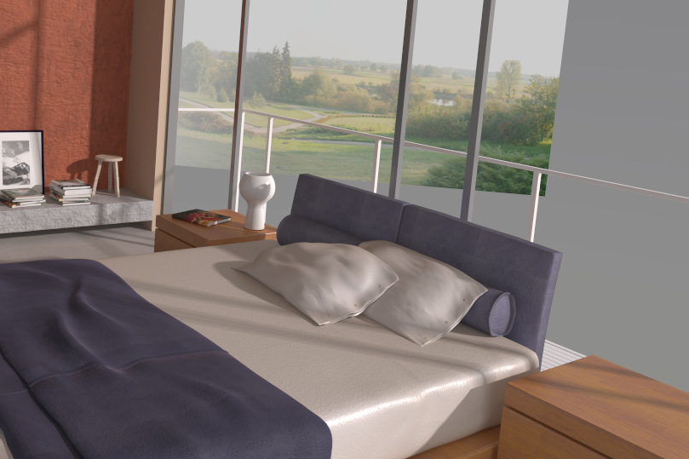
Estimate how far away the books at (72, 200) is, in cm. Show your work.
Edges: (49, 197), (90, 201)
Real size ≈ 34.3 cm
Apparent size = √((90 − 49)² + (201 − 197)²) = 41 px
Focal length ≈ 760 px
Distance from the camera = focal length × real size ÷ apparent size = 760 × 34.3 ÷ 41 = 635.8 cm
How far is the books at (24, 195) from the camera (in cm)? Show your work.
Edges: (0, 195), (43, 195)
Real size ≈ 35.9 cm
Apparent size = 43 − 0 = 43 px
Distance from the camera = focal length × real size ÷ apparent size = 760 × 35.9 ÷ 43 = 634.5 cm
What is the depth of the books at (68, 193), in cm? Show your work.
Edges: (50, 189), (91, 190)
Real size ≈ 35.0 cm
Apparent size = √((91 − 50)² + (190 − 189)²) = 41 px
Distance from the camera = focal length × real size ÷ apparent size = 760 × 35.0 ÷ 41 = 648.8 cm
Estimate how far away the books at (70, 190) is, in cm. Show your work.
Edges: (49, 188), (91, 192)
Real size ≈ 35.9 cm
Apparent size = √((91 − 49)² + (192 − 188)²) = 42 px
Distance from the camera = focal length × real size ÷ apparent size = 760 × 35.9 ÷ 42 = 649.6 cm
